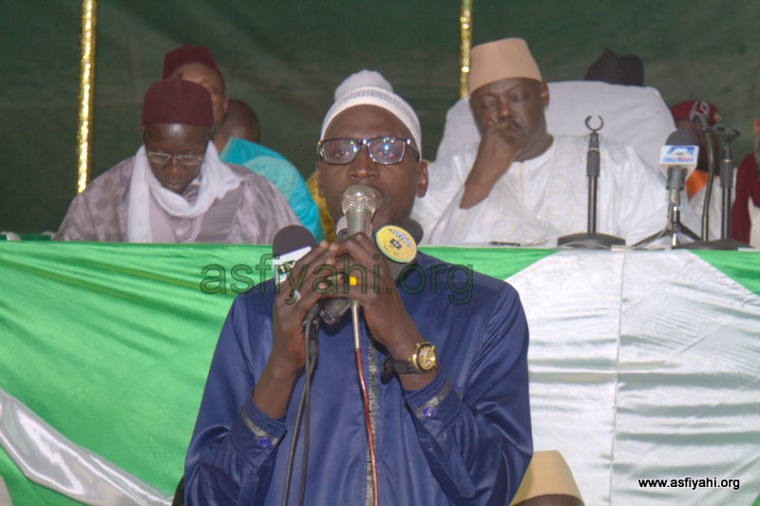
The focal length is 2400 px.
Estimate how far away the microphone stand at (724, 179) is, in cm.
500.0
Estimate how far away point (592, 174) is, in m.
4.93
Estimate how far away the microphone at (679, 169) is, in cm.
497.0
